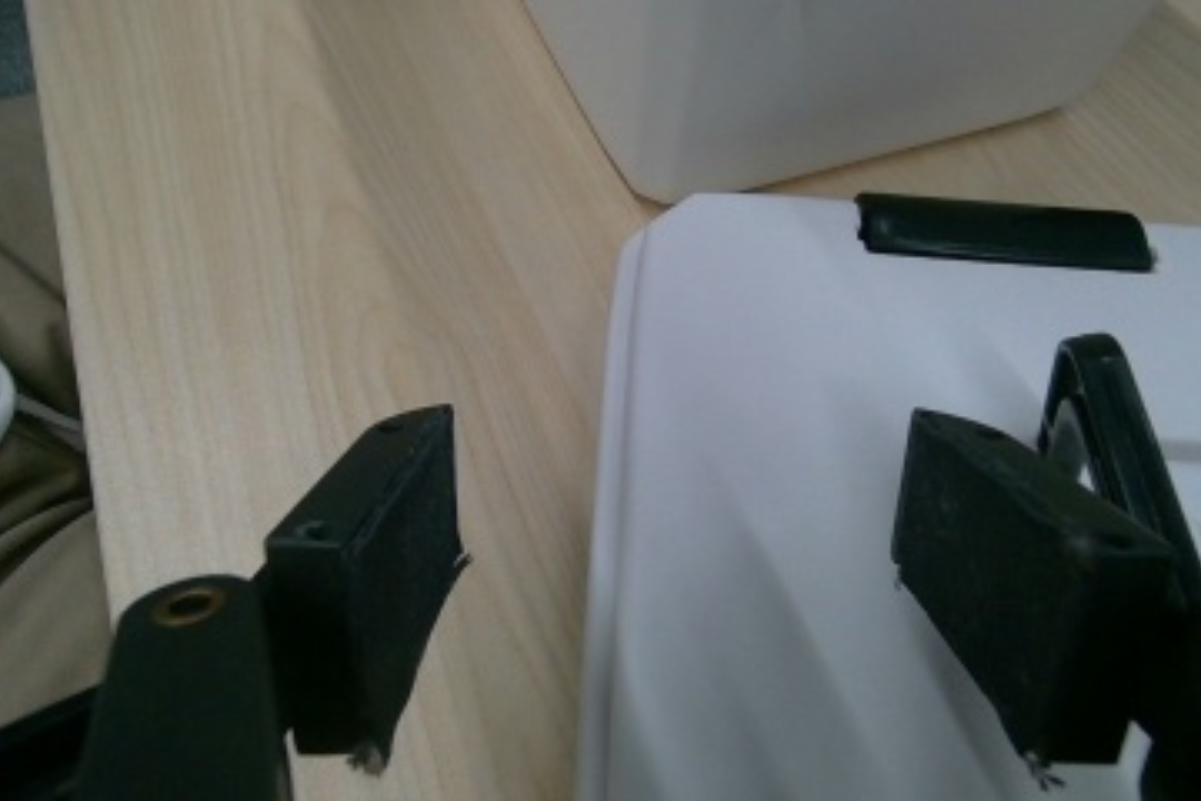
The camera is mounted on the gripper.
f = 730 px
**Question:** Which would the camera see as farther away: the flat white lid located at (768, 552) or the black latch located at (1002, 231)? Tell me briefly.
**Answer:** My answer is the black latch.

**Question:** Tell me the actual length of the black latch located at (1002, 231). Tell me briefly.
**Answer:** Probably 0.067 metres.

